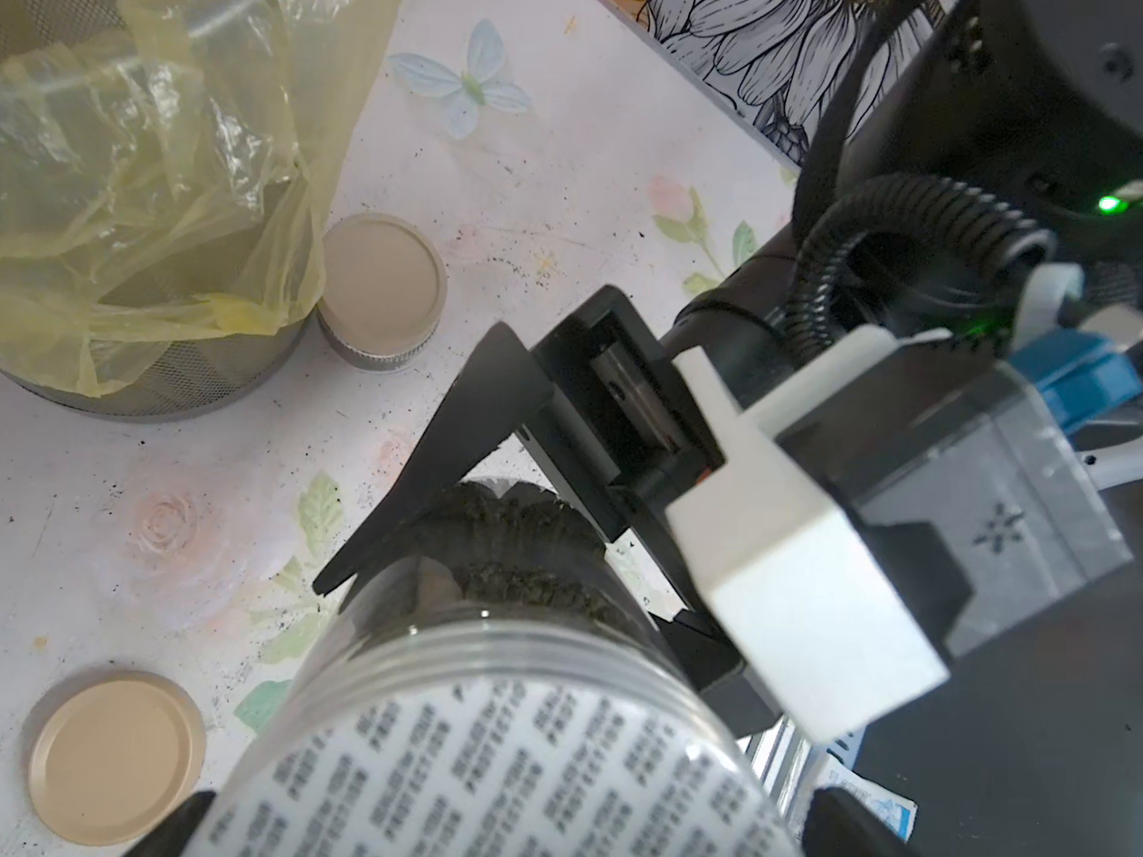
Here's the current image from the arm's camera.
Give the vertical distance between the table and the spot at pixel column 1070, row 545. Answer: 14.4 inches
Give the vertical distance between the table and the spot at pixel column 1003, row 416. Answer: 14.5 inches
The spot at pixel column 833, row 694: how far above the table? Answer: 13.7 inches
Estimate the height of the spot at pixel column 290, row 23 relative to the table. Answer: 10.8 inches
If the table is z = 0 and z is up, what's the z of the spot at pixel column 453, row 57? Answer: 0.0 inches
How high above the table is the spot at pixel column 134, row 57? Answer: 11.2 inches
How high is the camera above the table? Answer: 16.4 inches
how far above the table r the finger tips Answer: 12.5 inches
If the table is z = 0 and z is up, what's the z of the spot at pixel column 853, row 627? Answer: 13.9 inches
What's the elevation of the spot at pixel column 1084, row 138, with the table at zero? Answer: 14.0 inches
